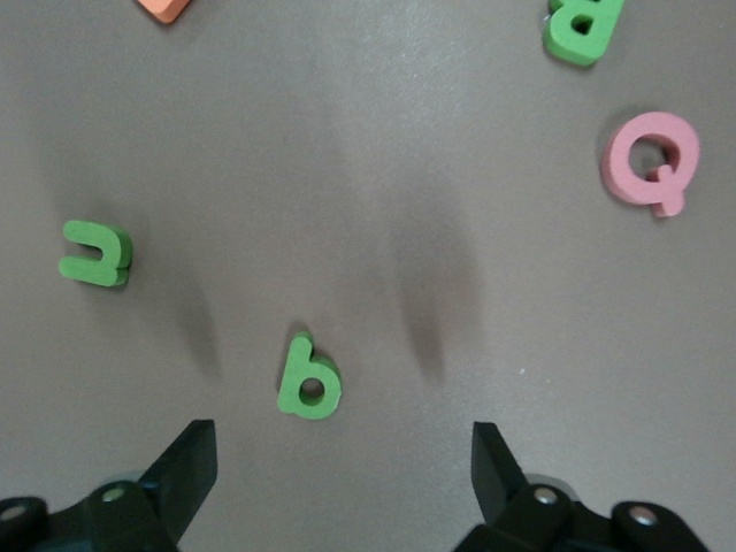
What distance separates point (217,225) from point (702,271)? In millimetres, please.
About 194 millimetres.
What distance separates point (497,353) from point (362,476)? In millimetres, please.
About 78 millimetres.
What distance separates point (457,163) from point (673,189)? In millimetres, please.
About 80 millimetres.
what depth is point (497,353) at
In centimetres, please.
About 18.2 centimetres.
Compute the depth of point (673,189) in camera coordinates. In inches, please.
About 6.5 inches.
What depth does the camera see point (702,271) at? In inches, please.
About 6.9 inches.
